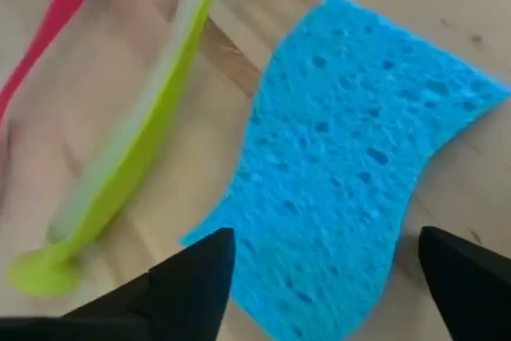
Which side of the image should the sponge move toward to become horizontally centred?
left
Hey, if I nudge the gripper 0.02 m forward, are the fingertips going to end up short of the sponge? Return a boolean.
false
